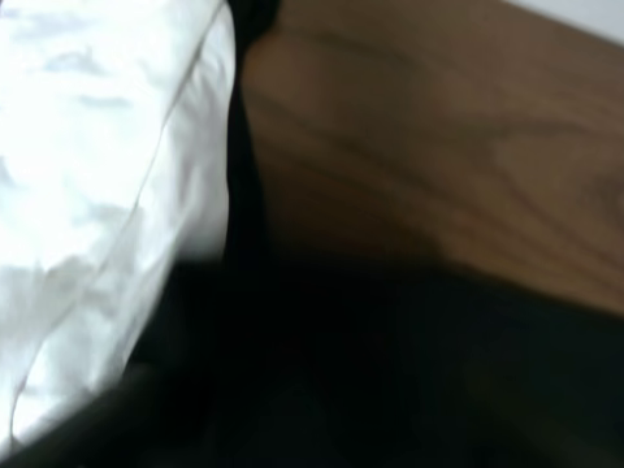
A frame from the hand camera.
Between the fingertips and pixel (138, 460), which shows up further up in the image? the fingertips
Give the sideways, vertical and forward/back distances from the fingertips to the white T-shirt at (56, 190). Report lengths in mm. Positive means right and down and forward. [-113, -5, 112]
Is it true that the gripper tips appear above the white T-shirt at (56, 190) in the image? no
